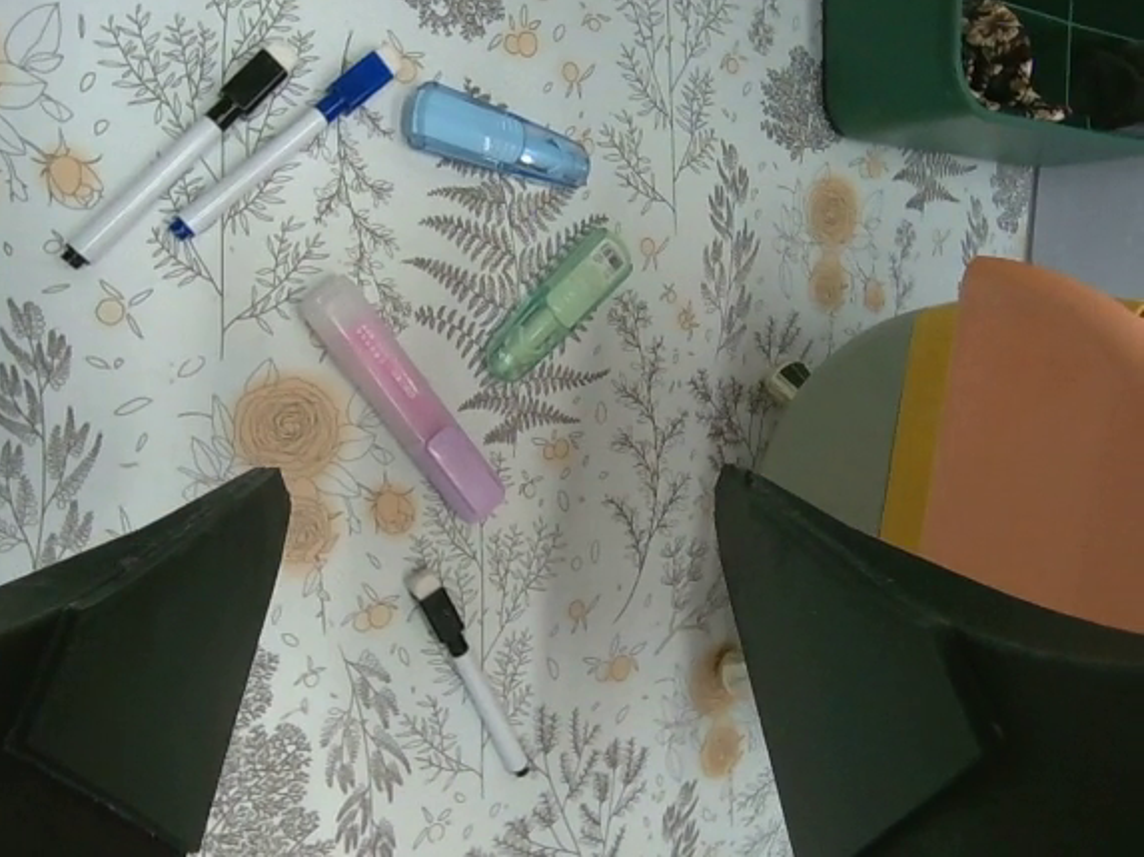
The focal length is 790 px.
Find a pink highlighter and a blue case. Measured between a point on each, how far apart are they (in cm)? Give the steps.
Pink highlighter: pixel (404, 400), depth ≈ 31.5 cm
Blue case: pixel (496, 134), depth ≈ 32.6 cm
Gap in the image plane ≈ 11.6 cm
Depth gap = 32.6 − 31.5 = 1.1 cm
Distance = √(gap in the image plane² + depth gap²) = √(11.6² + 1.1²) = 11.7 cm
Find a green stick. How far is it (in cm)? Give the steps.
Pixel: (558, 306)
Edges: (490, 375), (620, 239)
Size in the image = √((620 − 490)² + (375 − 239)²) = 188 px
True size ≈ 8.6 cm
Depth = focal length × true size ÷ size in the image = 790 × 8.6 ÷ 188 = 36.1 cm
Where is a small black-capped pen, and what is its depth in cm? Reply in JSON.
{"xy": [464, 672], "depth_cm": 34.0}
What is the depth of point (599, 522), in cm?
37.6
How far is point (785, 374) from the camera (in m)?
0.42
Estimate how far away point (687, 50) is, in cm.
38.3
